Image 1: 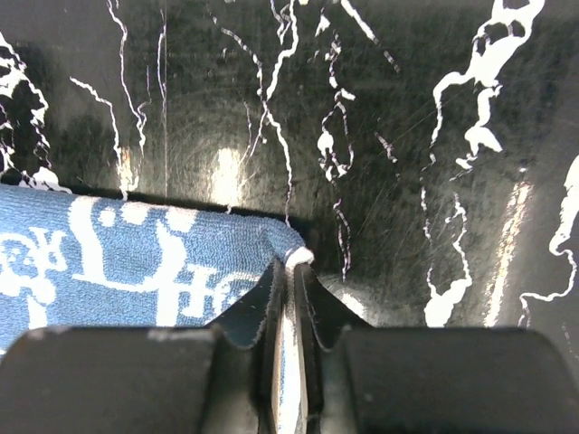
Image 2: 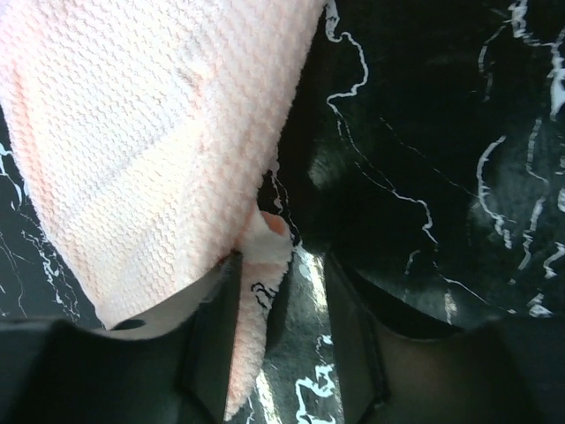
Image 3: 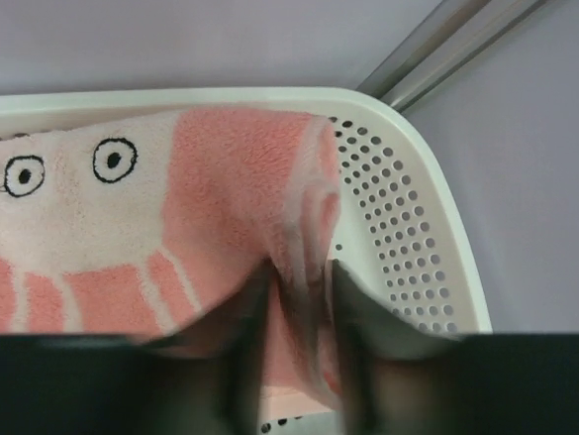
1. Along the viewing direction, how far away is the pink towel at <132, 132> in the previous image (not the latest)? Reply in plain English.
It's roughly 16.1 centimeters from the lens.
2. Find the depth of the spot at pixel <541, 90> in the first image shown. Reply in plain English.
The camera is 12.1 centimeters from the spot at pixel <541, 90> in the first image shown.
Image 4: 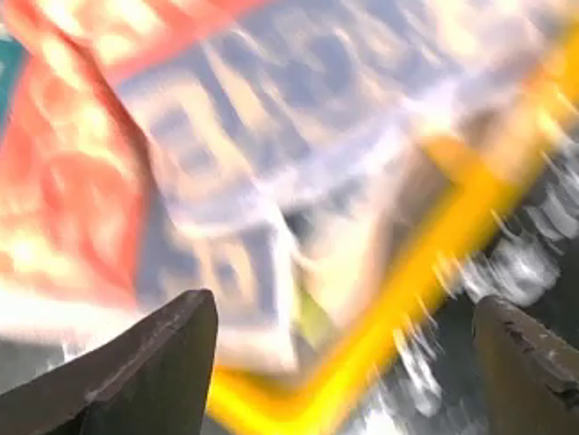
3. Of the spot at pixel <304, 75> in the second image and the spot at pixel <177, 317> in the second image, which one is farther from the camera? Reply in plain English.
Looks like the spot at pixel <304, 75> in the second image.
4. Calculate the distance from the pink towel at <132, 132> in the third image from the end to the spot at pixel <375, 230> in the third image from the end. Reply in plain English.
11.9 centimeters or so.
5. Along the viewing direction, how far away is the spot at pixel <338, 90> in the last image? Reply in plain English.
Approximately 23.5 centimeters.
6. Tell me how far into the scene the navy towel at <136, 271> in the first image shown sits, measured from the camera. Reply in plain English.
Its depth is about 16.0 centimeters.
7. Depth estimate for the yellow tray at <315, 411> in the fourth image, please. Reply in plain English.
The yellow tray at <315, 411> in the fourth image sits about 26.6 centimeters away.
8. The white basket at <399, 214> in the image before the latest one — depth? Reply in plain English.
It's roughly 27.8 centimeters from the lens.
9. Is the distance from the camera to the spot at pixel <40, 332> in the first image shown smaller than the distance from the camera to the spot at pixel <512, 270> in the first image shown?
Yes
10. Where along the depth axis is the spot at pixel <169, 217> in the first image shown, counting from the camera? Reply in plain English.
Maybe 15.0 centimeters.
